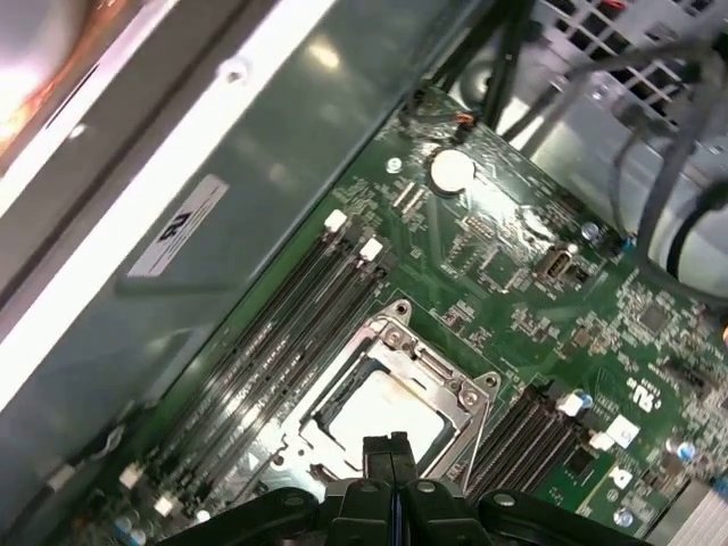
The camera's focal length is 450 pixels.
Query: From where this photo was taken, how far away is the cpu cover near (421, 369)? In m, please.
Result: 0.212
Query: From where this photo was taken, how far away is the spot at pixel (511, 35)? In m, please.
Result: 0.227
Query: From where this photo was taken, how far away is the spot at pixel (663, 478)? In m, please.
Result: 0.218
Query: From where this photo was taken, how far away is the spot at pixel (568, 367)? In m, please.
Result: 0.219
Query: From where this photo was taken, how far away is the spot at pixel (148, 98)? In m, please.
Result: 0.068
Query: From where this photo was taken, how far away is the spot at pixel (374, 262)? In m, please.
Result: 0.210
